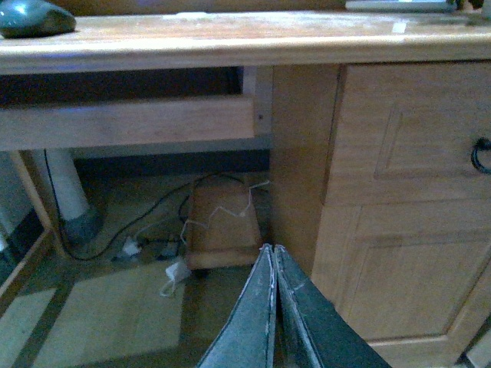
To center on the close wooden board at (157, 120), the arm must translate left.
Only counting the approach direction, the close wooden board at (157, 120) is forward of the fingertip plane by 24.7 centimeters.
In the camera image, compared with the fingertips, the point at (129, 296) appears lower.
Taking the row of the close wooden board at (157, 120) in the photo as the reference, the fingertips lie below it.
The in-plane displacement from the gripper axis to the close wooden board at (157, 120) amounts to 10.4 centimeters left and 3.3 centimeters down.
